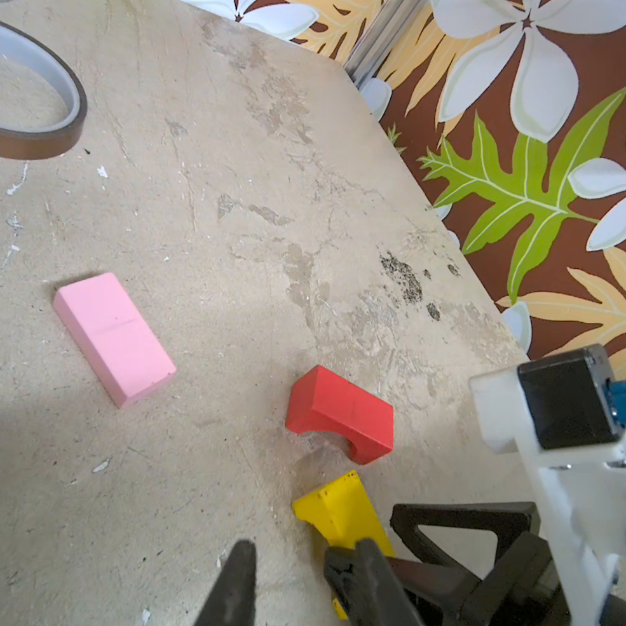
<question>Which way would a fan aimed from the pink block at <114, 337> at the red block at <330, 405> push the air, right or left as seen by the camera?</question>
<answer>right</answer>
<question>After rotating the picture a whole turn, is the pink block at <114, 337> on the right or left of the red block at <330, 405>?</question>
<answer>left</answer>
